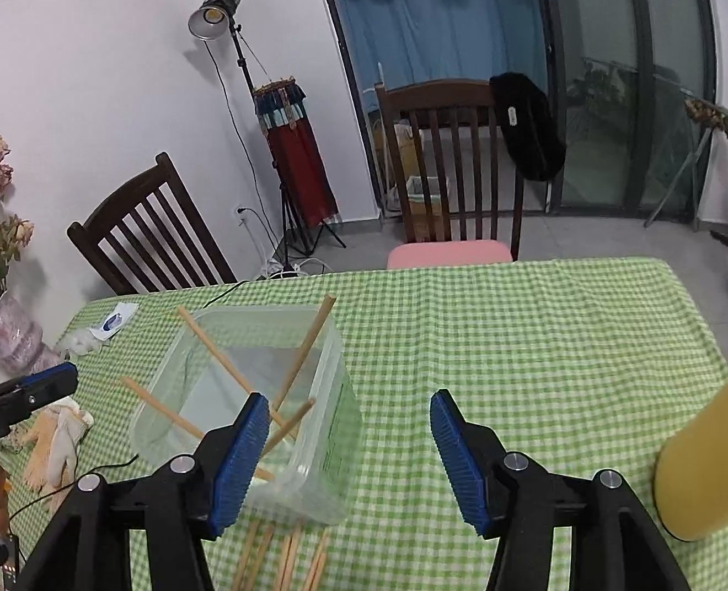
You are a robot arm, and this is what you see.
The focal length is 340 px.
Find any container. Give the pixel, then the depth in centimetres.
(x=188, y=341), 27.2 centimetres

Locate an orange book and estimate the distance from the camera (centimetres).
Can't see any orange book.

